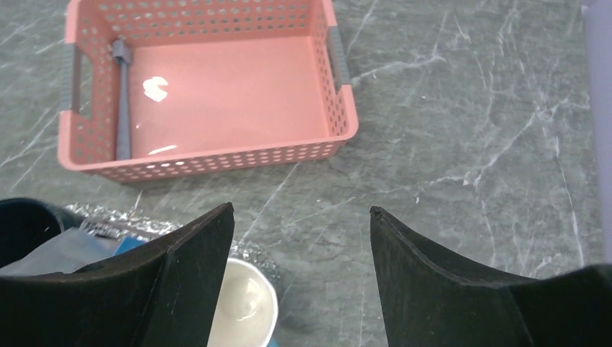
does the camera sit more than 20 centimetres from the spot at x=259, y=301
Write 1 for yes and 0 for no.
1
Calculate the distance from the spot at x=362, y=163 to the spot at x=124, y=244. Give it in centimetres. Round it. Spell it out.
twenty-eight centimetres
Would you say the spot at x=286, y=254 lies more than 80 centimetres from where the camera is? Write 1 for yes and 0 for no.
0
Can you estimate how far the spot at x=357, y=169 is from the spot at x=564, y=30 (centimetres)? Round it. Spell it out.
forty-four centimetres
